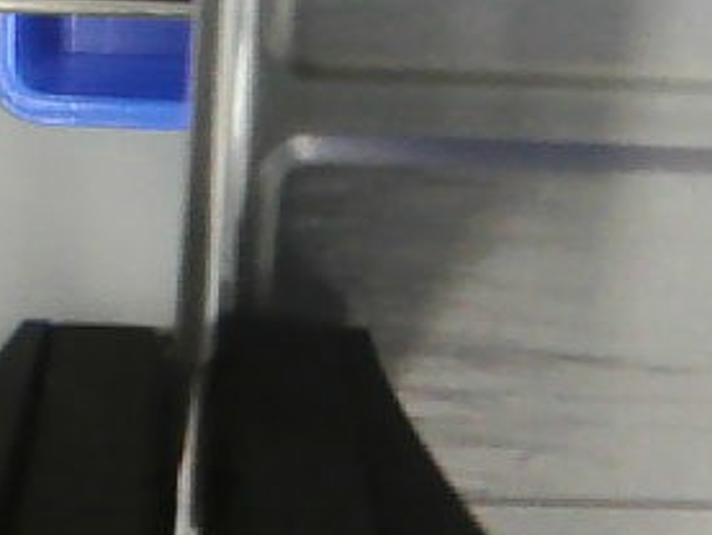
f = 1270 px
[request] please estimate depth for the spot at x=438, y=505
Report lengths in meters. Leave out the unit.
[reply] 0.091
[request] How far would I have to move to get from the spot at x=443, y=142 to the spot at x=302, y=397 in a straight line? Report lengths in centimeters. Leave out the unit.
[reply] 3.9
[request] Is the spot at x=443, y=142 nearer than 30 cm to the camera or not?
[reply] Yes.
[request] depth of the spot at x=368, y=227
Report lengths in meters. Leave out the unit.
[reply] 0.133
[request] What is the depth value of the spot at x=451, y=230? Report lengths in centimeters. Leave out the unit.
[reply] 13.5
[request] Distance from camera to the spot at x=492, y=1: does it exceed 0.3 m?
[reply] No.
